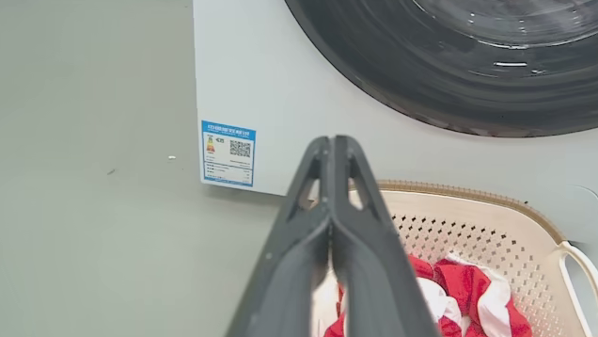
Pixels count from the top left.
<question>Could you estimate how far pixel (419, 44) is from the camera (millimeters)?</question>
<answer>Approximately 454 millimeters.</answer>
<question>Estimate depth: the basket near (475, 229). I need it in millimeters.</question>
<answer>557 millimeters from the camera.</answer>
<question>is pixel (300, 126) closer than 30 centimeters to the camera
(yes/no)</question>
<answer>No.</answer>
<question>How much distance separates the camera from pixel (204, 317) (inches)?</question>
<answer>Somewhere near 22.4 inches.</answer>
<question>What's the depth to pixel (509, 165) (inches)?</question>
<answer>It's 22.3 inches away.</answer>
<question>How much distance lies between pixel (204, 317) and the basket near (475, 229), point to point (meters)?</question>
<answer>About 0.345 meters.</answer>
